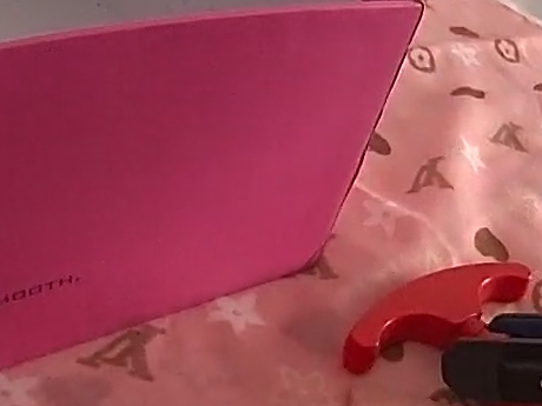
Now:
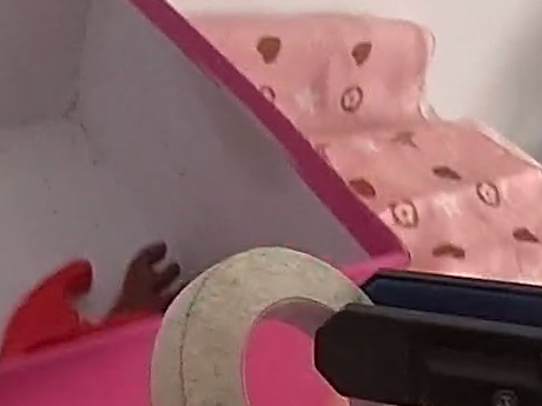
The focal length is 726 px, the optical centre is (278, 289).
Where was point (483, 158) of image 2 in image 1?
[501, 22]
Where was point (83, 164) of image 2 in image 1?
[87, 7]
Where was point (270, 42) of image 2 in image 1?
out of view
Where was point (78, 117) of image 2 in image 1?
out of view
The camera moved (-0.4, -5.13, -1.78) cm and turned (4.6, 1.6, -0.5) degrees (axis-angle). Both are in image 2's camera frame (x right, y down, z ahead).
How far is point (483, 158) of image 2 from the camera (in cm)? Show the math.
In image 1: (501, 22)
Lens distortion: too large to triangulate
Depth ≈ 49.6 cm
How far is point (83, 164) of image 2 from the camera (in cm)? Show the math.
In image 1: (87, 7)
Lens distortion: too large to triangulate
Depth ≈ 36.5 cm
